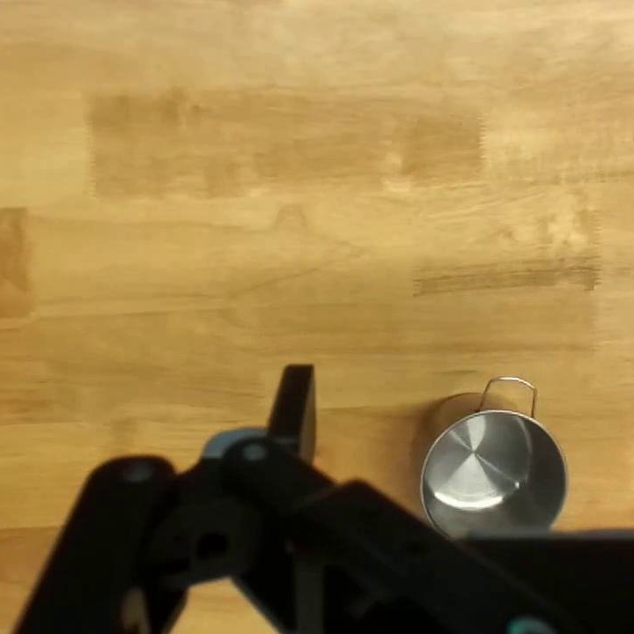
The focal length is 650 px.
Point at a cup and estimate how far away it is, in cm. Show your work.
Pixel: (487, 470)
Endpoints: (420, 477), (566, 467)
Apparent size = sqrt((566 - 420)^2 + (477 - 467)^2) = 146 px
True size: about 10.1 cm
Distance = focal length * true size / apparent size = 650 * 10.1 / 146 = 45.0 cm
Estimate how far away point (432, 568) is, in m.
0.080
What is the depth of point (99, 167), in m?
0.446
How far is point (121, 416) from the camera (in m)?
0.464
